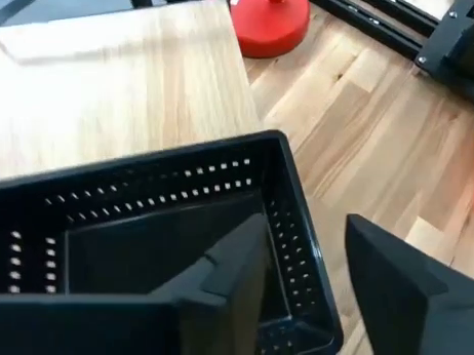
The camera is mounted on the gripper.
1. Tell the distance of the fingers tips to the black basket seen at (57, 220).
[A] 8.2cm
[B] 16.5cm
[B]
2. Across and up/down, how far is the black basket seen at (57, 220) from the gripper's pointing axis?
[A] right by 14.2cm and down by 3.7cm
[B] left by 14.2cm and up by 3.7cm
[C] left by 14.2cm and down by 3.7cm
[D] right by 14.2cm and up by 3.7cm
[C]
